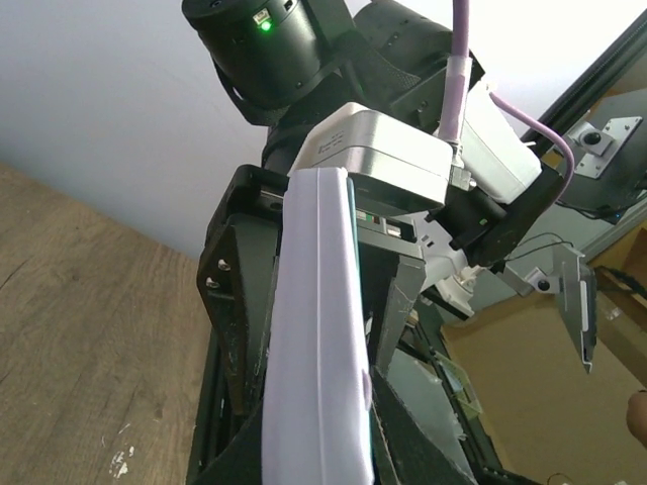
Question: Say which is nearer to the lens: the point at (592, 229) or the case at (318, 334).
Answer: case at (318, 334)

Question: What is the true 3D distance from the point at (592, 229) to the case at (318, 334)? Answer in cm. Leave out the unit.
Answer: 393.5

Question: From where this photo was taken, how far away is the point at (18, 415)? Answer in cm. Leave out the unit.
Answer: 35.4

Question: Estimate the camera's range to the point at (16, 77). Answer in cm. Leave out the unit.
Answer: 57.9

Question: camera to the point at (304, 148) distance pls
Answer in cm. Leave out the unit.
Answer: 16.4

